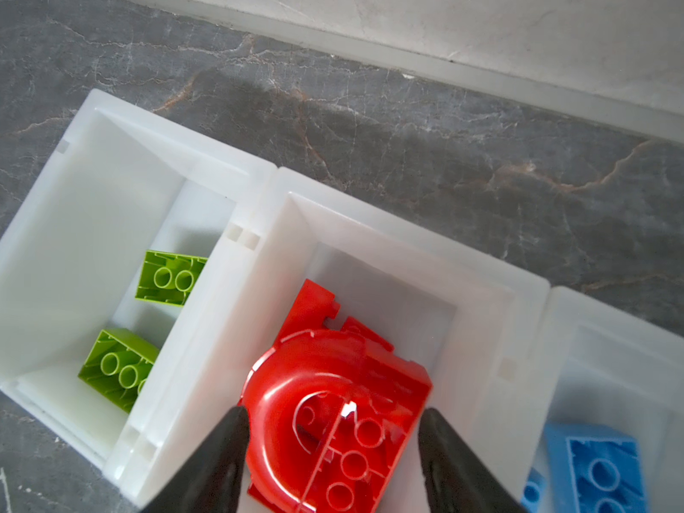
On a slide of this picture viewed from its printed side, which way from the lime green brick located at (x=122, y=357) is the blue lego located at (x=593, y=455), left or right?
Right
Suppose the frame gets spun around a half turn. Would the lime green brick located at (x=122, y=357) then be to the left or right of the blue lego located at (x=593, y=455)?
Right
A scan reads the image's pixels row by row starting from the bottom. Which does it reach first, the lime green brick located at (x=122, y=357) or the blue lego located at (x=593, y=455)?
The blue lego
